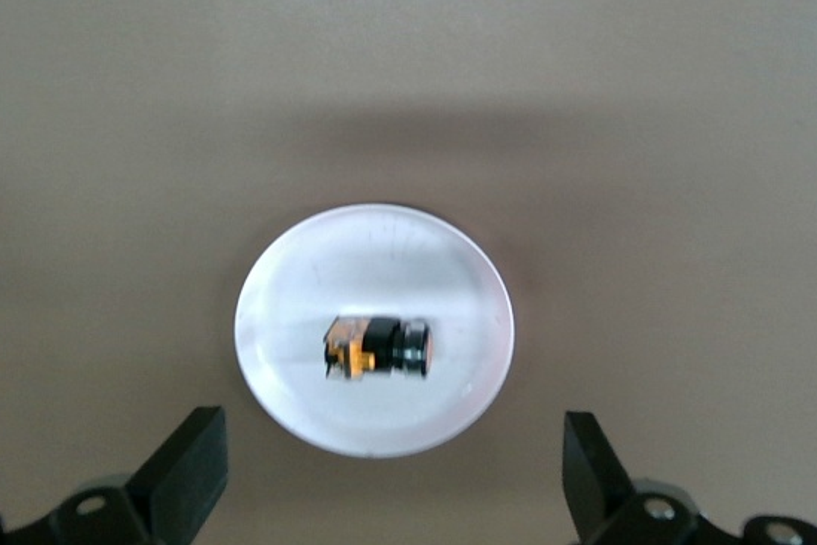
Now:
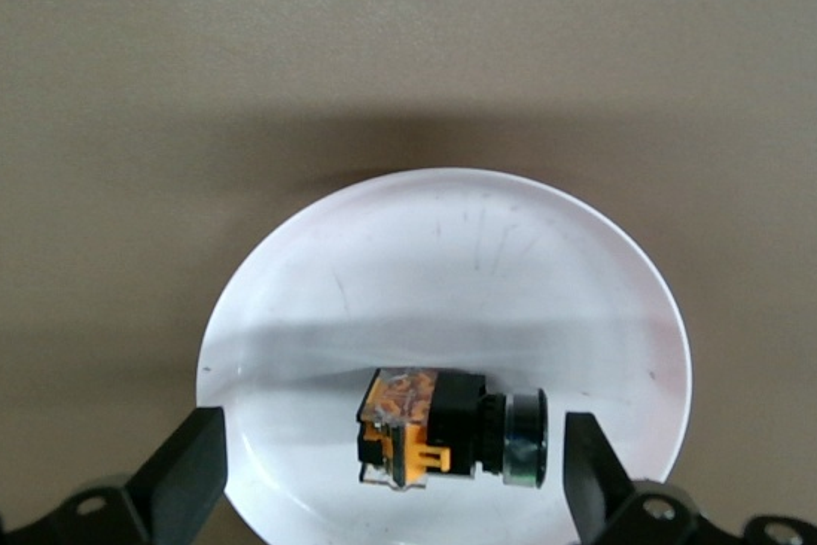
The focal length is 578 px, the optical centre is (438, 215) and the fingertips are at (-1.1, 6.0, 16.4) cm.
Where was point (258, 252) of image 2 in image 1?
[267, 252]
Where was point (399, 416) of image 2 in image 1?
[347, 339]
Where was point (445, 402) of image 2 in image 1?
[373, 332]
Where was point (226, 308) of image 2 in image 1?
[250, 284]
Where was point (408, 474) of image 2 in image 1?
[352, 371]
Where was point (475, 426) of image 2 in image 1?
[388, 343]
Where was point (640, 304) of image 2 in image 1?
[486, 278]
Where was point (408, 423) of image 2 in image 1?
[352, 343]
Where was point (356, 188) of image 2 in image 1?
[321, 215]
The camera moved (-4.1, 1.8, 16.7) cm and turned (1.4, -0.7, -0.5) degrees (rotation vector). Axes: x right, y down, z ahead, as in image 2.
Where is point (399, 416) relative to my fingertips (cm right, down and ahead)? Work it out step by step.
Same point in image 1: (347, 339)
Lens distortion: small
Corrected for the turn = (347, 339) rotated by (-1.4, 0.7, 0.5) degrees = (353, 353)
Shift in y = 353 - 416 = -63 px
Pixels from centre = 353 - 215 = 138 px
Depth = (focal length · move down - pixels from centre · move ahead) / shift = (578 · 1.8 - 138 · 16.7) / (-63) = (1040.4 - 2304.6) / (-63) = -1264.2 / (-63) = 20.1 cm
Right of the camera = (x - centre x) · depth / focal length = (399 - 438) · 20.1 / 578 = -1.4 cm
Down from the camera = (y - centre y) · depth / focal length = (416 - 215) · 20.1 / 578 = 7.0 cm
From the fingertips = (right, down, depth) - fingertips = (-1.4, 7.0, 20.1) - (-1.1, 6.0, 16.4) = (-0.3, 1.0, 3.7) cm
If I closed now, would that point be between the fingertips? no
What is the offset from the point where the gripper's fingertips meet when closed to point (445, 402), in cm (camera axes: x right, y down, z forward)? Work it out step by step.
Same point in image 1: (373, 332)
Lens distortion: small
Corrected for the turn = (373, 332) rotated by (-1.4, 0.7, 0.5) degrees = (379, 346)
Shift in x = 379 - 445 = -66 px
Pixels from centre = 379 - 438 = -59 px
Depth = (focal length · move right - pixels from centre · move ahead) / shift = (578 · (-4.1) - (-59) · 16.7) / (-66) = (-2369.8 - (-985.3)) / (-66) = -1384.5 / (-66) = 21.0 cm
Right of the camera = (x - centre x) · depth / focal length = (445 - 438) · 21.0 / 578 = 0.3 cm
Down from the camera = (y - centre y) · depth / focal length = (402 - 215) · 21.0 / 578 = 6.8 cm
From the fingertips = (right, down, depth) - fingertips = (0.3, 6.8, 21.0) - (-1.1, 6.0, 16.4) = (1.4, 0.8, 4.6) cm
If I closed now, would that point be between the fingertips? no
